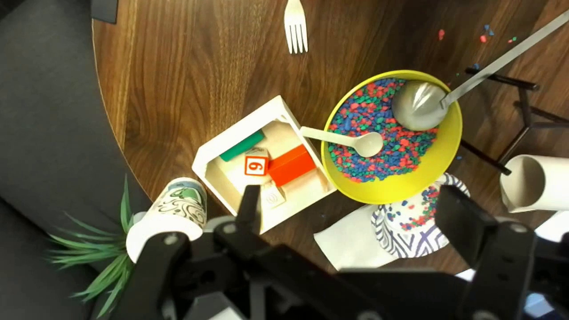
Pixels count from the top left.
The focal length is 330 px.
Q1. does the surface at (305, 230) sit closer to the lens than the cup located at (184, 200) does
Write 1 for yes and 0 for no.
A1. 0

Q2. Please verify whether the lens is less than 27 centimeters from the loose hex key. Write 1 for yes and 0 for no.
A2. No loose hex key in view, so I can't say.

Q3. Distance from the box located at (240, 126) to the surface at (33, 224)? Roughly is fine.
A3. 122 centimeters

